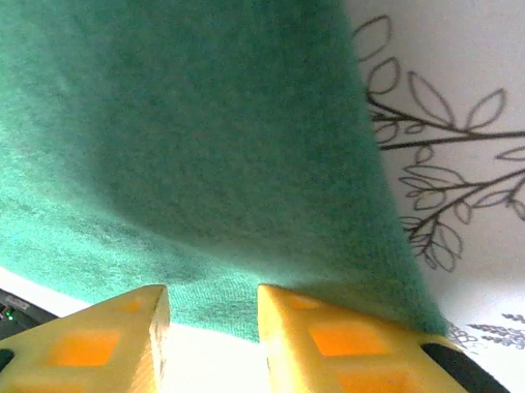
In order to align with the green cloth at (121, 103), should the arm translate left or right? left
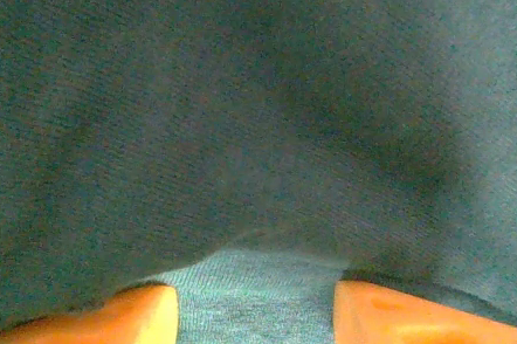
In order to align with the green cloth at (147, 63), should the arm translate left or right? left
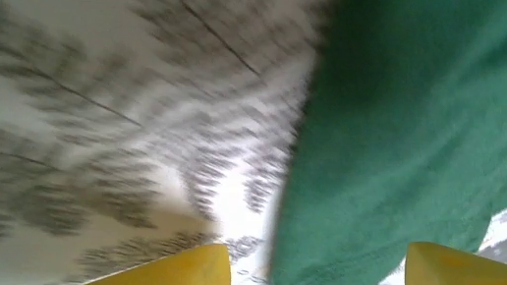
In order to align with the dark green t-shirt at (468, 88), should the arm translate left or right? right
